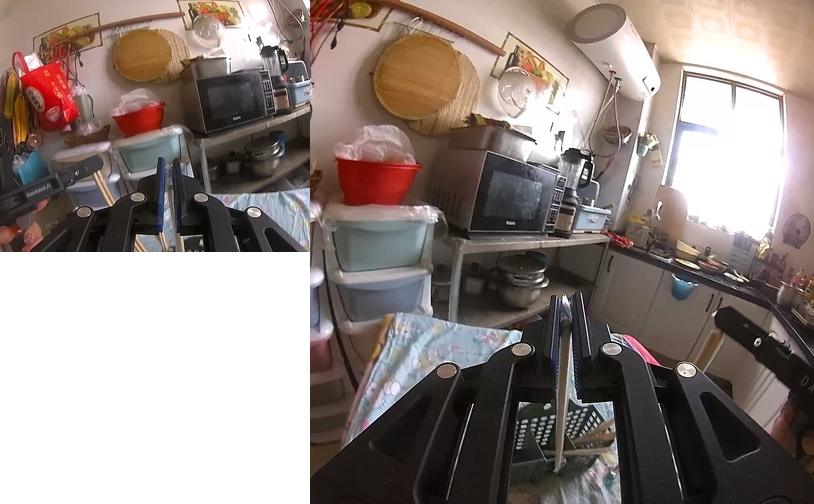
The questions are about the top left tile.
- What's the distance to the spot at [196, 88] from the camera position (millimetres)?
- Its depth is about 754 millimetres.
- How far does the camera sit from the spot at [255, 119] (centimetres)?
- It's roughly 79.7 centimetres from the lens.
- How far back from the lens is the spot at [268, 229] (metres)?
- That's 0.049 metres.
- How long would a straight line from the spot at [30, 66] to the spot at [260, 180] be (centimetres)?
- approx 148.0 centimetres
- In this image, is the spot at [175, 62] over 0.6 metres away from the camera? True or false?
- true
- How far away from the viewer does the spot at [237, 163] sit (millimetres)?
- The camera is 1004 millimetres from the spot at [237, 163].
